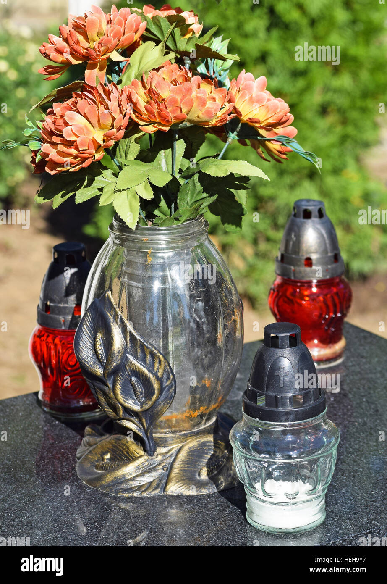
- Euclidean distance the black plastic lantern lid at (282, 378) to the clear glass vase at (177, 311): 13.3 cm.
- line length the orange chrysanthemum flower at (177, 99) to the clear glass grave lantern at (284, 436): 30.9 cm.
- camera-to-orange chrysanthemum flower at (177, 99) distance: 90.9 cm.
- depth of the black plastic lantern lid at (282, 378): 90.3 cm.
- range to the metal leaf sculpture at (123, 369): 98.2 cm.
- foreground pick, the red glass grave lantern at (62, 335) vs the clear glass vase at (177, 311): The clear glass vase.
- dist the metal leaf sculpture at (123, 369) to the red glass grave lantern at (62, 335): 18.5 cm.
